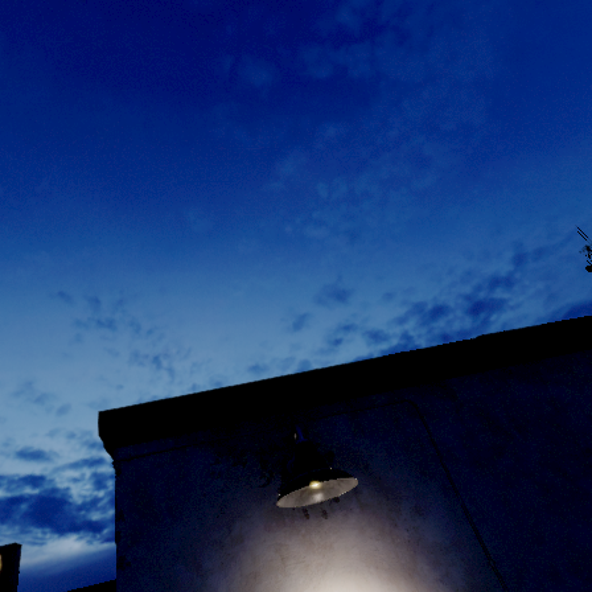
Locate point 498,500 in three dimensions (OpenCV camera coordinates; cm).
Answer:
(131, 136, 286)

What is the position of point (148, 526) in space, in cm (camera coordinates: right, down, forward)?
(-93, 146, 253)

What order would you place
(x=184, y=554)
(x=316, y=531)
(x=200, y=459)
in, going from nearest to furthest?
(x=184, y=554) < (x=316, y=531) < (x=200, y=459)

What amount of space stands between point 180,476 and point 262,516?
1.97ft

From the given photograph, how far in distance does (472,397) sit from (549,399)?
58 centimetres

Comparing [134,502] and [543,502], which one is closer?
[134,502]

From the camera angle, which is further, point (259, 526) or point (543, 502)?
point (543, 502)

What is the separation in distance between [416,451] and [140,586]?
6.44 ft

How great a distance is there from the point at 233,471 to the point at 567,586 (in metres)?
2.09

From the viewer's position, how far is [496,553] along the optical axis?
2658 millimetres

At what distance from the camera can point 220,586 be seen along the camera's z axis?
2.38 m

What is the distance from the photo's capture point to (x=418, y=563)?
101 inches

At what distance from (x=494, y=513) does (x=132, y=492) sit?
2.35 metres

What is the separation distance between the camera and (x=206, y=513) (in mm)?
2611

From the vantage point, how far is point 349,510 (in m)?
2.72

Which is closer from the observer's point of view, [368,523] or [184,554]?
[184,554]

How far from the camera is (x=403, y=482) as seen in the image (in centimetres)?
287

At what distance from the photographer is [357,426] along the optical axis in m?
3.09

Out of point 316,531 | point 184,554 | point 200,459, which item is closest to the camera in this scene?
point 184,554

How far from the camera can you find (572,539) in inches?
108

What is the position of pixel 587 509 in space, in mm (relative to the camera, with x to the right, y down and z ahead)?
(1865, 1406, 2885)

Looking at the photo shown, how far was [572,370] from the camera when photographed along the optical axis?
11.7 feet

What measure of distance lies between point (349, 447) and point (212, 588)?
4.04 ft
